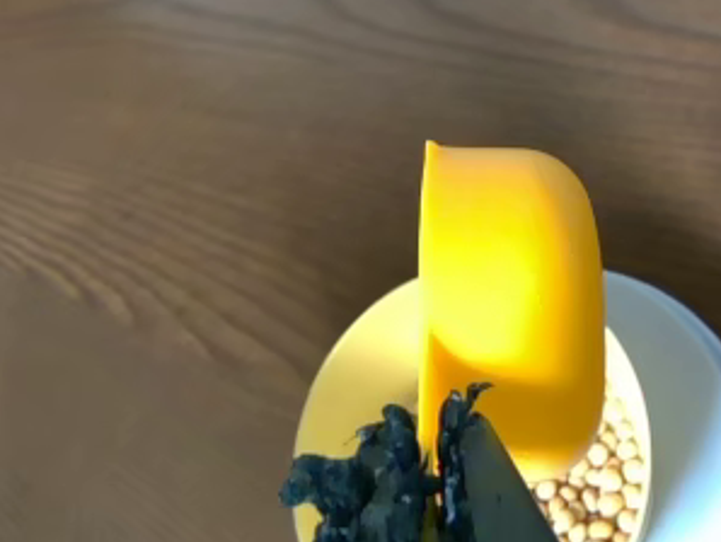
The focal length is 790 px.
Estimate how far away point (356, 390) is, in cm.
28.1
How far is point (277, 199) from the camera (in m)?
0.451
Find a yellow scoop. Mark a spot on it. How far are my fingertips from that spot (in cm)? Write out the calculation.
Where the fingertips would meet: at (404, 492), depth ≈ 9.5 cm
Yellow scoop: at (506, 223), depth ≈ 12.3 cm
Ahead = object depth − fingertip depth = 12.3 − 9.5 = 2.8 cm
Right of the fingertips ≈ 1.6 cm
Down from the fingertips ≈ -3.2 cm
Total distance = √(ahead² + right² + down²) = √(2.8² + 1.6² + (-3.2)²) = 4.5 cm
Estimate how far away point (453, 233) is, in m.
0.122
